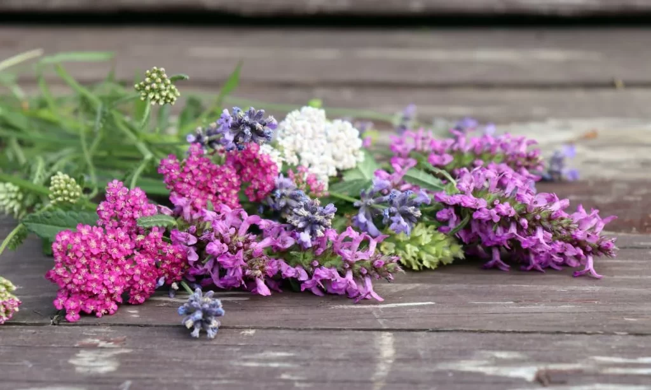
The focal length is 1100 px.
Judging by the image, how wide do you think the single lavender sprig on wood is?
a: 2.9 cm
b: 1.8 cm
b
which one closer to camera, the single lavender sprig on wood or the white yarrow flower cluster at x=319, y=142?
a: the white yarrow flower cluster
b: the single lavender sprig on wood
b
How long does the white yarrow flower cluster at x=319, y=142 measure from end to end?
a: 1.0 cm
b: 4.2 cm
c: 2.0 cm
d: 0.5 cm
b
